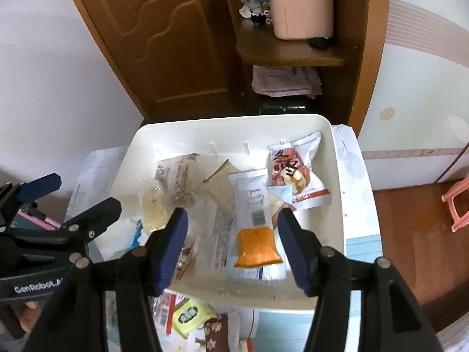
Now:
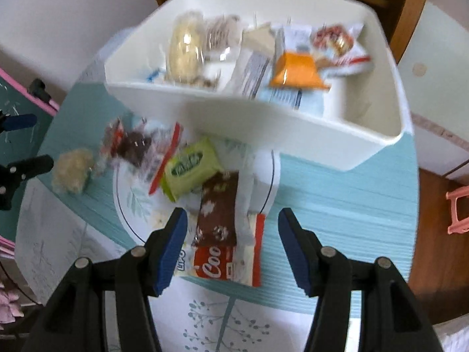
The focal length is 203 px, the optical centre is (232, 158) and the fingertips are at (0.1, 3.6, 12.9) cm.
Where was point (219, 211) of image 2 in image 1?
[218, 347]
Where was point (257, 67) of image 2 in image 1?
[223, 228]
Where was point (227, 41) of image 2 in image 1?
[191, 197]
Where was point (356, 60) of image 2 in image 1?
[314, 193]
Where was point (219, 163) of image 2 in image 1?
[211, 311]
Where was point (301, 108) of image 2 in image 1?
[264, 276]
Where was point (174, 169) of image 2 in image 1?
[179, 318]
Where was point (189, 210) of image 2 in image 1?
[199, 341]
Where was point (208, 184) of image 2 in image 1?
[207, 324]
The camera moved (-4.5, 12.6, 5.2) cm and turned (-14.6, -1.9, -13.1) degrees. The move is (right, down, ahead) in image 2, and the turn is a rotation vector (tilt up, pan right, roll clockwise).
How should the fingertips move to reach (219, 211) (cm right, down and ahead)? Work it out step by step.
Same point in image 1: (218, 347)
Lens distortion: too large to triangulate
Depth: about 16.4 cm
Right of the camera = (x - centre x) * depth / focal length = (219 - 232) * 16.4 / 203 = -1.1 cm
Down from the camera = (y - centre y) * depth / focal length = (211 - 158) * 16.4 / 203 = 4.3 cm
From the fingertips = (right, down, depth) - fingertips = (-1.1, 4.3, 16.4) - (0.1, 3.6, 12.9) = (-1.2, 0.7, 3.5) cm
Between the fingers? no
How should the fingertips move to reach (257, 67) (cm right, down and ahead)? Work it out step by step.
Same point in image 1: (223, 228)
Lens distortion: too large to triangulate
Depth: about 21.5 cm
Right of the camera: about 2.9 cm
Down from the camera: about -10.5 cm
From the fingertips = (right, down, depth) - fingertips = (2.9, -10.5, 21.5) - (0.1, 3.6, 12.9) = (2.8, -14.1, 8.6) cm
Between the fingers? no
